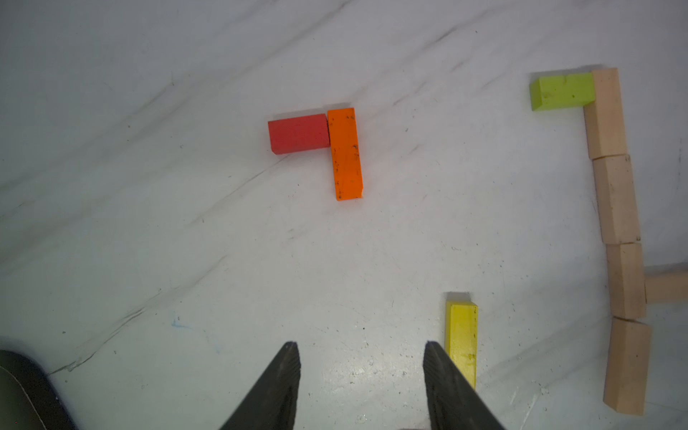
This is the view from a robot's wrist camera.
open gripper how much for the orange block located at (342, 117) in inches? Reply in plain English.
Close to 1.1 inches.
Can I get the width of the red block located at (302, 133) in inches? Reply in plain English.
The red block located at (302, 133): about 1.3 inches.
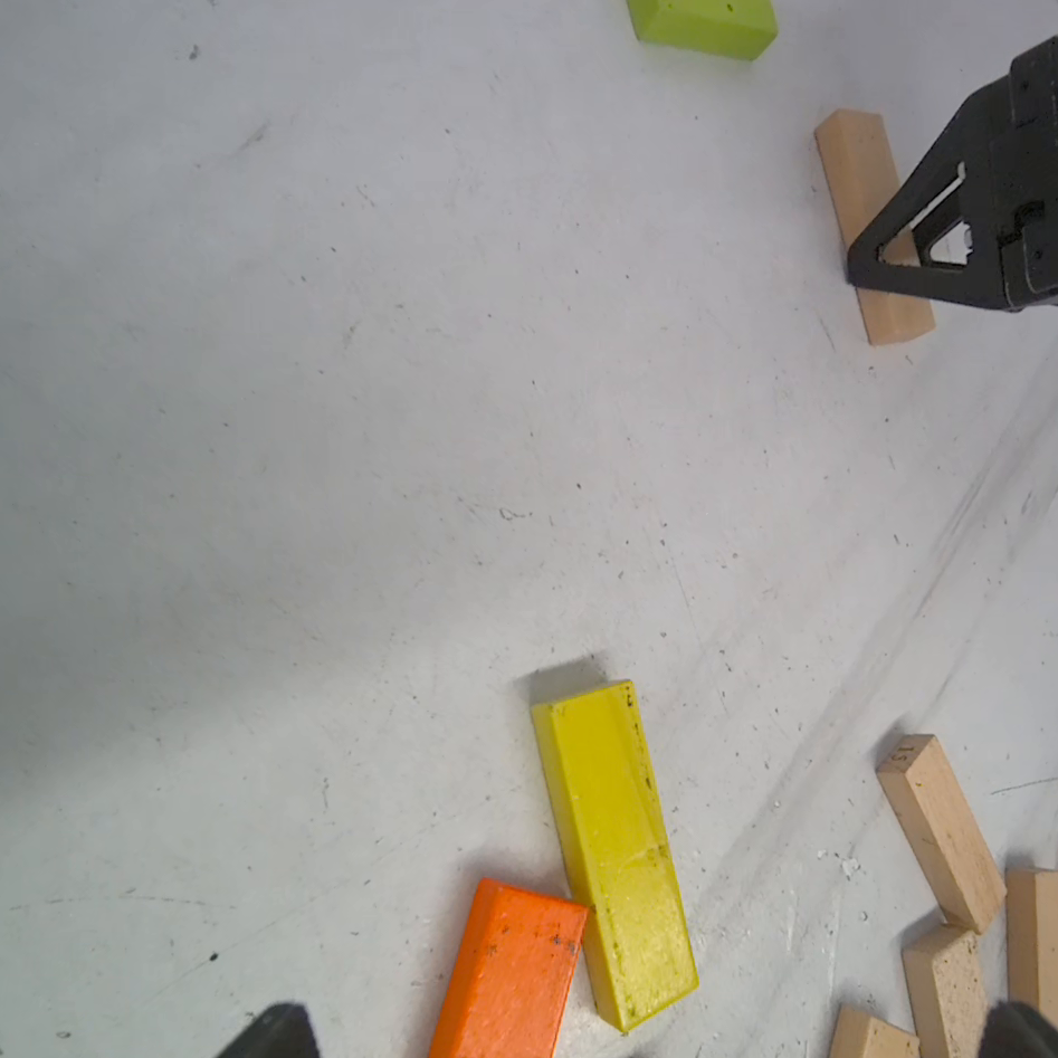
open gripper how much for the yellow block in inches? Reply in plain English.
Close to 1.2 inches.
